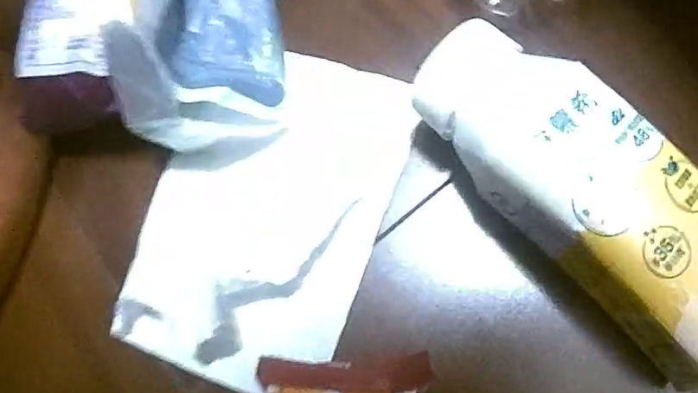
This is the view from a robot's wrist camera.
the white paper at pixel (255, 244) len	13.9 cm
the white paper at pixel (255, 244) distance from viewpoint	25.4 cm
